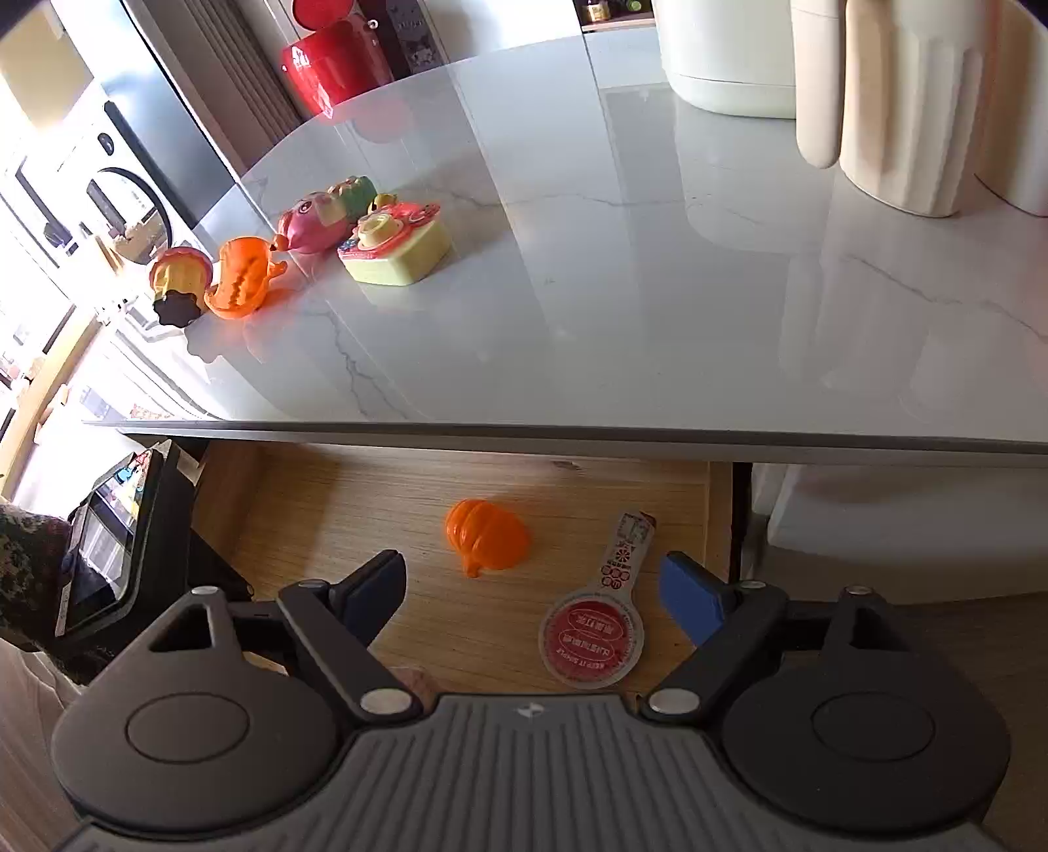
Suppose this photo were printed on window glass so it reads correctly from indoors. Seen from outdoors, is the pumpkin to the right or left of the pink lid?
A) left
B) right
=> A) left
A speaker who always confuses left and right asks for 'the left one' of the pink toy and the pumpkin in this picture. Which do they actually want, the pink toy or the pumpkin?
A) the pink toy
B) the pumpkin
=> B) the pumpkin
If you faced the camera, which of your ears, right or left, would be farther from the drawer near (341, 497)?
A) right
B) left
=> B) left
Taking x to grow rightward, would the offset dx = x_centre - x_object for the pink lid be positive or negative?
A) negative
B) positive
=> B) positive
